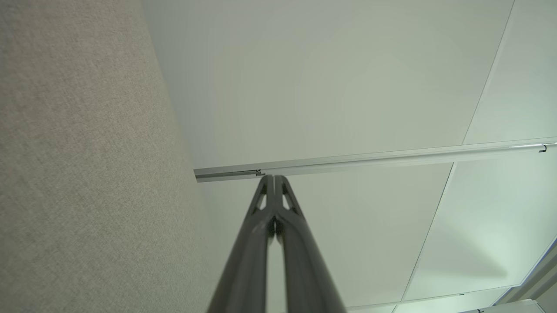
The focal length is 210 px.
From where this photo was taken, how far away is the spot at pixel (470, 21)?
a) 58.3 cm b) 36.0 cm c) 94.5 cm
a
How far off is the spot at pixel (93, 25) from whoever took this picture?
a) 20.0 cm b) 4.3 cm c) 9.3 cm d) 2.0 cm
a
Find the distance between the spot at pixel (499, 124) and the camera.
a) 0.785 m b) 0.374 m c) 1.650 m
a
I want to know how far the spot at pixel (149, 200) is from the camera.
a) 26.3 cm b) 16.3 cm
a
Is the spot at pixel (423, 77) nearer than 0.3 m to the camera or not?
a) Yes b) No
b
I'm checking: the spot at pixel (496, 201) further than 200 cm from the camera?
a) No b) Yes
a
